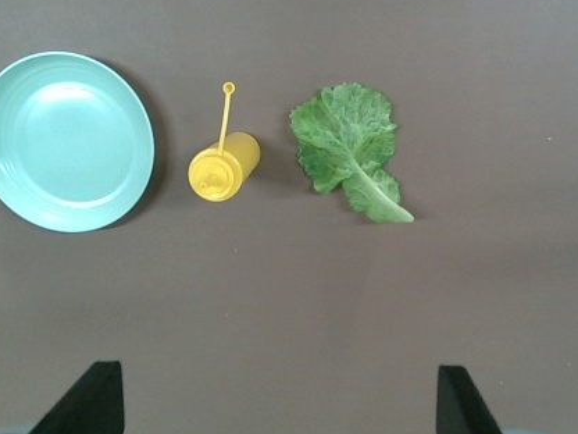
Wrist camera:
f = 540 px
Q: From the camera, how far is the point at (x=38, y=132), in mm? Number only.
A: 617
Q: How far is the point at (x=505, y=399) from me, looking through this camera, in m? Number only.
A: 0.671
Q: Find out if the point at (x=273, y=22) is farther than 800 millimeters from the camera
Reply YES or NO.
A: NO
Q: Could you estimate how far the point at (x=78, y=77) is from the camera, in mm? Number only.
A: 592
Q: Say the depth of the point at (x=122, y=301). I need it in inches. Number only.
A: 26.4
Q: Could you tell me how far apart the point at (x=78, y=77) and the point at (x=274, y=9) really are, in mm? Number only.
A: 227
